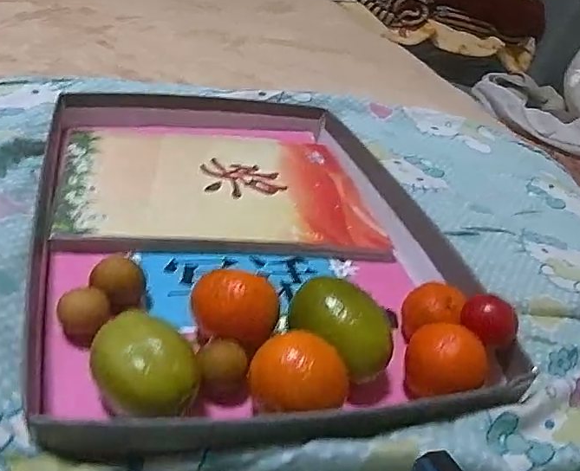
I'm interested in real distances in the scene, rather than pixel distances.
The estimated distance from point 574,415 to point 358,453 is 13.8cm.
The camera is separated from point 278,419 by 17.9cm.
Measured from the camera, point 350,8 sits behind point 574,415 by 128.0cm.
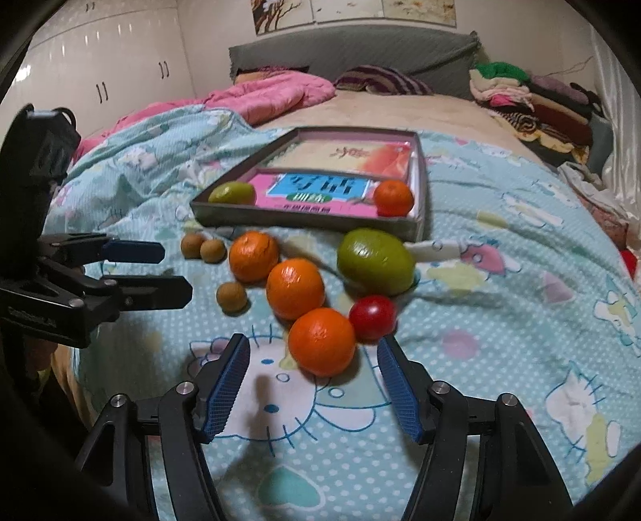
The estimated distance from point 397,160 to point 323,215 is 19.7cm.
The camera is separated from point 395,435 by 10.0cm.
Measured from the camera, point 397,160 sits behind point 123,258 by 14.2cm.
